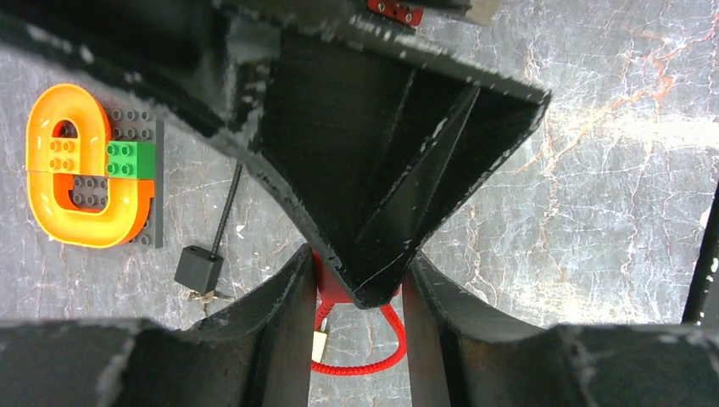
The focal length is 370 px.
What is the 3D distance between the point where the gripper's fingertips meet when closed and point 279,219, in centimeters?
17.2

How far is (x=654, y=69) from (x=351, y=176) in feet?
0.828

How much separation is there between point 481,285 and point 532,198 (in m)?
0.072

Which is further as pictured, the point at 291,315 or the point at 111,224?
the point at 111,224

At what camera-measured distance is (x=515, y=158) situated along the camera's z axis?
0.256 m

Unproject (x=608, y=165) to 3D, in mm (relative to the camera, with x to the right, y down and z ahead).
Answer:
(161, -26, 241)

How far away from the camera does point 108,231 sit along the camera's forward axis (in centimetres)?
32.4

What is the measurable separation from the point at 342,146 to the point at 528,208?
0.714 feet

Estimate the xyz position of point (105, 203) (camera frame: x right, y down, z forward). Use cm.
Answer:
(-24.3, -0.2, 34.0)

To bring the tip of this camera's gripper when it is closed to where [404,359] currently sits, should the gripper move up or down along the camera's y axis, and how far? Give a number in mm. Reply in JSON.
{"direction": "down", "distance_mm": 103}

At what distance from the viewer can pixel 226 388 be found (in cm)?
5.3

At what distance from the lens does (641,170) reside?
23.7 cm

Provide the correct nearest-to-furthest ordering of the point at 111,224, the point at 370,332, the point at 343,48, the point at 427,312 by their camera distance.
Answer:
the point at 343,48, the point at 427,312, the point at 370,332, the point at 111,224

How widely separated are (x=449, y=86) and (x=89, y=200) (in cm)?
39.1

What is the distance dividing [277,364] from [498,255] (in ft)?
0.733

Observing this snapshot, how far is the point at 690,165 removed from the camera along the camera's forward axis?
230mm

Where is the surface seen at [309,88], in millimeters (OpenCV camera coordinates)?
(-10, -20, 63)

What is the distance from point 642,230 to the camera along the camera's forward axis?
239mm

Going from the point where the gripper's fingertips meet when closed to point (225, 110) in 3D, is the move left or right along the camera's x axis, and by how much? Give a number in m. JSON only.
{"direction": "left", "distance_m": 0.017}

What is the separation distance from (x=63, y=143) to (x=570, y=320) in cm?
43.6

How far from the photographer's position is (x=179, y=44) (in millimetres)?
46

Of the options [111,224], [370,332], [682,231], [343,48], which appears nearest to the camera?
[343,48]

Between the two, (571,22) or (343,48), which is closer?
(343,48)

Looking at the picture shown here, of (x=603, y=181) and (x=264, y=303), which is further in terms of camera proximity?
(x=603, y=181)

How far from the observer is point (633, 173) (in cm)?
23.8

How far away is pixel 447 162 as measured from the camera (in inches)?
3.50

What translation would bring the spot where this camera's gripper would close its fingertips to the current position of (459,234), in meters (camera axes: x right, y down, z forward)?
(0.072, 0.003, 0.120)
